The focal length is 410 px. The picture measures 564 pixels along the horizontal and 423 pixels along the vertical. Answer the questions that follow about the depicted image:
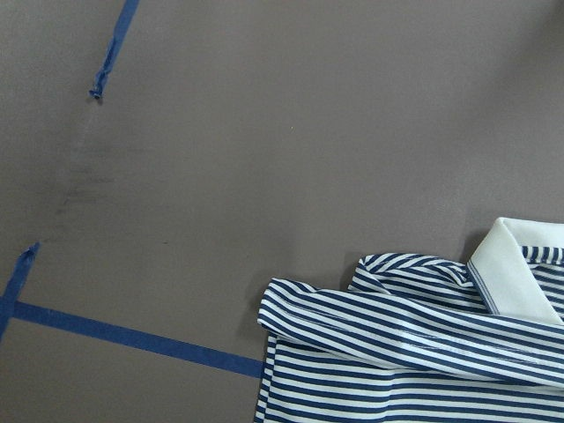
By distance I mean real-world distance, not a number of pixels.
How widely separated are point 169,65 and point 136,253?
0.461 ft

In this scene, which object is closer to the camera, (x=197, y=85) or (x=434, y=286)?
(x=434, y=286)

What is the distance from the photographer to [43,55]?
0.30m

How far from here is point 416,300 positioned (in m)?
0.27

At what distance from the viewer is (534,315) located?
262 mm

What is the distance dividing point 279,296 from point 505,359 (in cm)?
14.3

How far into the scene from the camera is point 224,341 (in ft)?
0.84

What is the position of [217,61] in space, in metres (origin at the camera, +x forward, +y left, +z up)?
(0.307, 0.049, 0.114)

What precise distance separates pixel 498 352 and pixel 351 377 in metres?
0.09

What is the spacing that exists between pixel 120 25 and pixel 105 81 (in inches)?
1.90

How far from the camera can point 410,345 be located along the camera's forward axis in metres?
0.24

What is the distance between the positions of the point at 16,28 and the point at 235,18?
0.16 m

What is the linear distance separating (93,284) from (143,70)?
0.513 ft

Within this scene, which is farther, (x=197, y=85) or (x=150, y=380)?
(x=197, y=85)

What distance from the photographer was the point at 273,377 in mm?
248

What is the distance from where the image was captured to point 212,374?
9.87 inches

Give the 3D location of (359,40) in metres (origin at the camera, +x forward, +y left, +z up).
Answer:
(0.321, -0.060, 0.135)

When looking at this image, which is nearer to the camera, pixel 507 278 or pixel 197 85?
pixel 507 278

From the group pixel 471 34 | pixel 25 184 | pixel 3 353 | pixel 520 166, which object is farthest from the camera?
pixel 471 34

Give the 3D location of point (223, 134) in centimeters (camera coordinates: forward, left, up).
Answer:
(29.2, 4.2, 5.7)

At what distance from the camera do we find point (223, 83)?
0.30m

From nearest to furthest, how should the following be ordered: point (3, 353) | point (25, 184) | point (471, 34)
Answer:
1. point (3, 353)
2. point (25, 184)
3. point (471, 34)

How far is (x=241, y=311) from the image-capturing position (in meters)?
0.26
